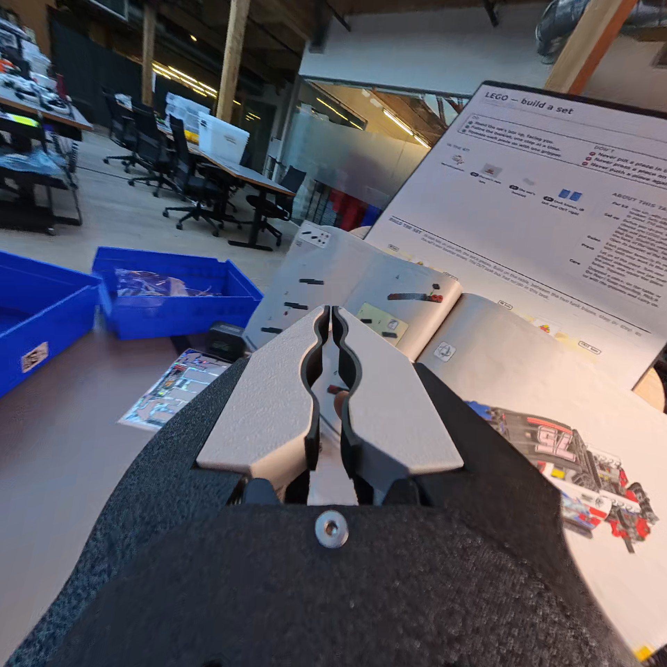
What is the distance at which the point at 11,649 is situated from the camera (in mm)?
217

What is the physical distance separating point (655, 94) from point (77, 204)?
506.3 cm

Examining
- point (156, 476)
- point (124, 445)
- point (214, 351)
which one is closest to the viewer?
point (156, 476)

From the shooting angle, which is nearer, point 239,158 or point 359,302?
point 359,302

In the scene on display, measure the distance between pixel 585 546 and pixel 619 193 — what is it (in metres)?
0.312

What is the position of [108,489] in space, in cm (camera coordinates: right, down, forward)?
(-26.2, 18.1, 32.5)

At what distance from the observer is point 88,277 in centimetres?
48.3

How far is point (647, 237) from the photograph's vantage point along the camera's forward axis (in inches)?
9.78

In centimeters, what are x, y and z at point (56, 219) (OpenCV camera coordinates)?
(-215.4, -88.9, 217.3)

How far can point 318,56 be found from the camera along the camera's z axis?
4573 mm

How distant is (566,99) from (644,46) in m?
3.624

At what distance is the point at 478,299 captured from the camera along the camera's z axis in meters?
0.261

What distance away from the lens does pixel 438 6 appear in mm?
3311

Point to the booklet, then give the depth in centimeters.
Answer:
[379,288], 30.4 centimeters

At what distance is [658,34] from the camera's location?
7.023ft

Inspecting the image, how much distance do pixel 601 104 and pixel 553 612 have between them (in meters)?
0.452

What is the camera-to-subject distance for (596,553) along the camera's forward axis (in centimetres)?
21.6

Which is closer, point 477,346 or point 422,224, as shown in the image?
point 477,346
